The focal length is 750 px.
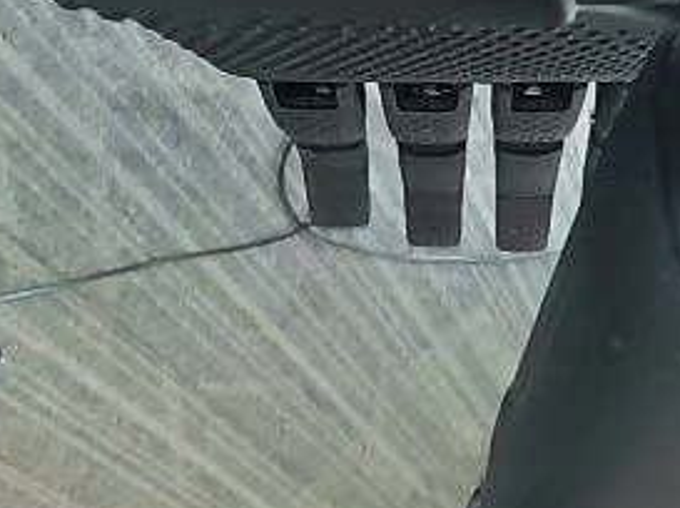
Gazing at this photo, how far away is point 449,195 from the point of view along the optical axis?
0.647 ft

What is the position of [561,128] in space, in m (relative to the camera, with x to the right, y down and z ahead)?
(0.041, -0.024, 0.137)

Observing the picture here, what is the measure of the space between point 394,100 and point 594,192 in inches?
3.10

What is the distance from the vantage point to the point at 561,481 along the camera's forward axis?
7.5cm

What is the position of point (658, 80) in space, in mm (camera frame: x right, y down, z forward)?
(28, -15, 63)

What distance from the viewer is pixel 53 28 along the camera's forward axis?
615 mm

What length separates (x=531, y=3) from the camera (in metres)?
0.059

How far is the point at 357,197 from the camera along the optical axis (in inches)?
6.87

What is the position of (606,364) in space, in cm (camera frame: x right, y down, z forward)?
(2.5, 1.0, 6.8)

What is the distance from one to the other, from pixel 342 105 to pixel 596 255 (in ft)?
0.248

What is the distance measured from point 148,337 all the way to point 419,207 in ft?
2.011

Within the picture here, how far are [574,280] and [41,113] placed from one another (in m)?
0.627

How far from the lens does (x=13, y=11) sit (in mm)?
598

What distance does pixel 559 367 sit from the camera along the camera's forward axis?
74 mm

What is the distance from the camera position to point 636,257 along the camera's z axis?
64 millimetres

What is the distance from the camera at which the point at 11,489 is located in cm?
78.1
